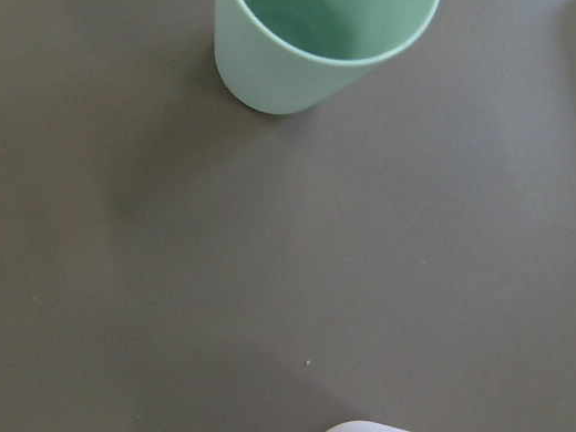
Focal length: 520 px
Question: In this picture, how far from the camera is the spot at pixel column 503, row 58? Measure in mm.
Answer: 270

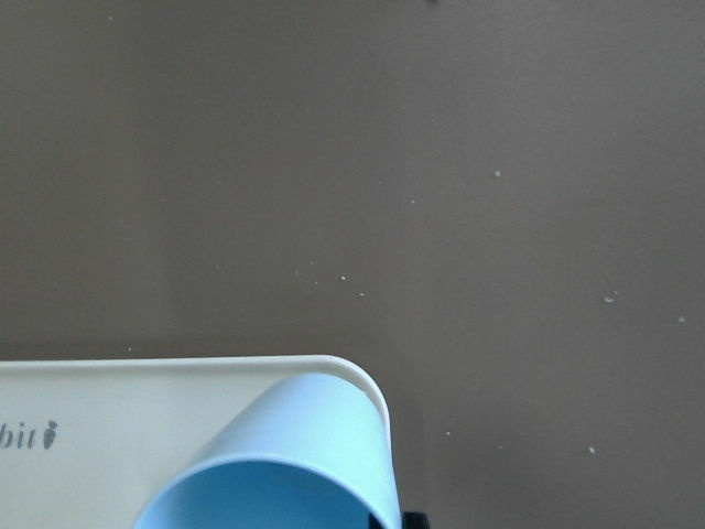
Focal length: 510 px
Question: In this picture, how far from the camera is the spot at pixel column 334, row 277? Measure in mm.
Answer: 246

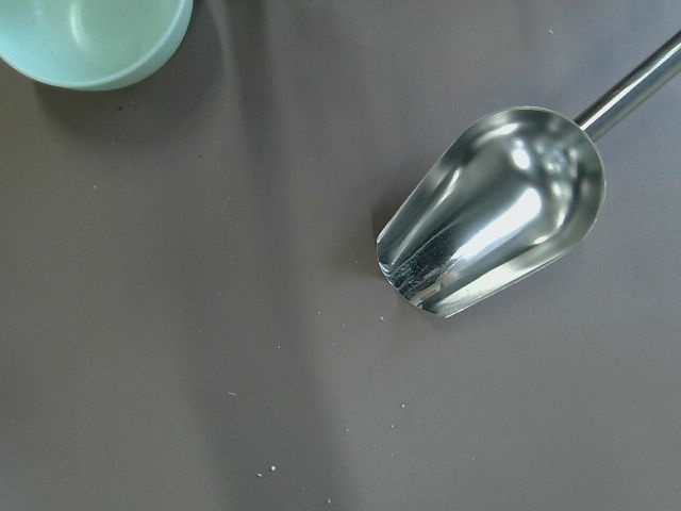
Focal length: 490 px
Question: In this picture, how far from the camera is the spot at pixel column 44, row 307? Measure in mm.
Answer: 350

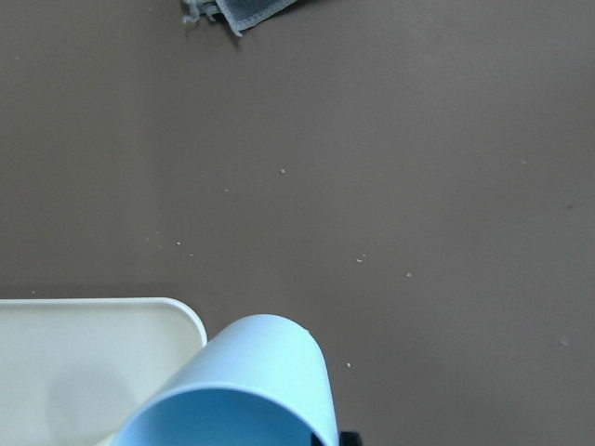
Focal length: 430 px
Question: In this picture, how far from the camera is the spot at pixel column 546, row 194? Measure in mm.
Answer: 290

